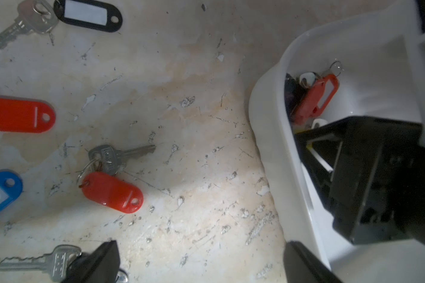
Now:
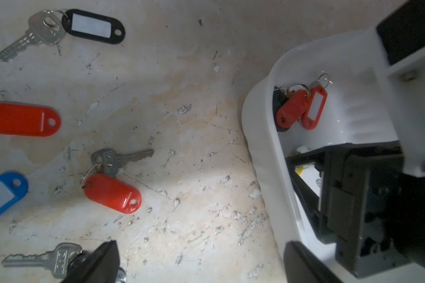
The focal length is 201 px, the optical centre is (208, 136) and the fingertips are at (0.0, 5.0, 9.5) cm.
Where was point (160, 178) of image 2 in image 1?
[162, 175]
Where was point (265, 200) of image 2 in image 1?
[273, 197]
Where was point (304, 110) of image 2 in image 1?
[315, 99]
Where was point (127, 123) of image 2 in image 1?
[126, 117]
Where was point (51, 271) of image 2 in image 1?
[49, 274]
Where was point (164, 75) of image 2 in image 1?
[165, 66]
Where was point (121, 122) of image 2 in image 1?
[120, 116]
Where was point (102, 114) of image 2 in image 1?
[99, 108]
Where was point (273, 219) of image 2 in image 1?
[283, 217]
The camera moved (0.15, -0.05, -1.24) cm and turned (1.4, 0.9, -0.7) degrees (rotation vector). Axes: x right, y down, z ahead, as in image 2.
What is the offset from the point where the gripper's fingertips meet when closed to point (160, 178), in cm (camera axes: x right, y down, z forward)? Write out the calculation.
Match in image 1: (162, 175)
Lens distortion: small
Without the rotation = (162, 175) rotated by (-1.4, -0.9, 0.7) degrees = (158, 180)
Parallax in x = 158 - 160 = -2 px, too small to triangulate
Depth ≈ 18.6 cm
Right of the camera ≈ -4.4 cm
Down from the camera ≈ 3.6 cm
Offset = (right, down, depth) - fingertips = (-4.4, 3.6, 18.6) - (0.0, 5.0, 9.5) = (-4.4, -1.4, 9.1) cm
Between the fingers? no
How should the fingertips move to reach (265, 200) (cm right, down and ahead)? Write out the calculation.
Match in image 1: (273, 197)
Lens distortion: small
Without the rotation = (273, 197) rotated by (-1.4, -0.9, 0.7) degrees = (269, 203)
Parallax in x = 269 - 265 = 4 px, too small to triangulate
Depth ≈ 20.3 cm
Right of the camera ≈ 5.7 cm
Down from the camera ≈ 6.0 cm
Offset = (right, down, depth) - fingertips = (5.7, 6.0, 20.3) - (0.0, 5.0, 9.5) = (5.7, 1.0, 10.8) cm
Between the fingers? no
